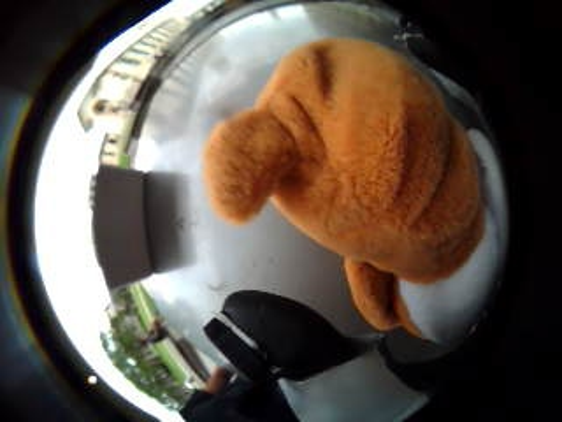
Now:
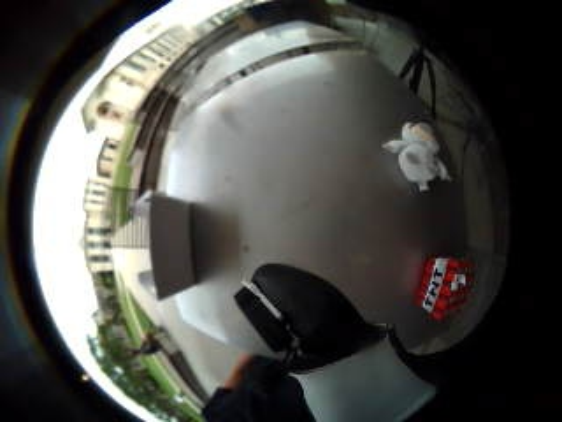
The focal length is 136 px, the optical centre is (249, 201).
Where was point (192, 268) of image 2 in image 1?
[154, 260]
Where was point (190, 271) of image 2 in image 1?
[151, 265]
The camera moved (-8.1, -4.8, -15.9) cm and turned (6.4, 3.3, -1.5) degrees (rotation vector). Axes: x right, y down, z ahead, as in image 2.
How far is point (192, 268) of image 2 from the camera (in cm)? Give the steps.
Same point in image 1: (154, 260)
Lens distortion: too large to triangulate
Depth by eye ≈ 43.4 cm
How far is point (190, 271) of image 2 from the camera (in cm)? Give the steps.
Same point in image 1: (151, 265)
Lens distortion: too large to triangulate
Depth by eye ≈ 42.3 cm
